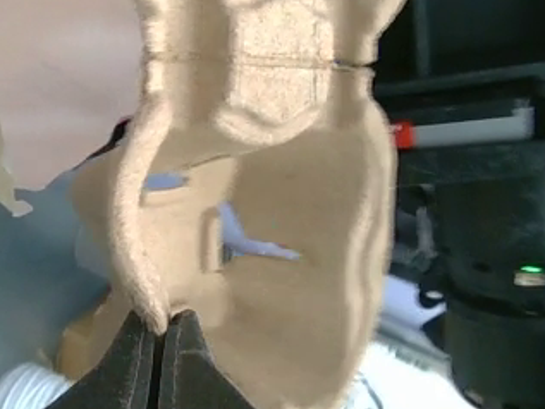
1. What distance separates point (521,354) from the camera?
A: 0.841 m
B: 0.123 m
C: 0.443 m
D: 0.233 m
D
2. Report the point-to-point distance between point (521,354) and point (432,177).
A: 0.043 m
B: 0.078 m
B
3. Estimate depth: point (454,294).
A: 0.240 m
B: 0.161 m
A
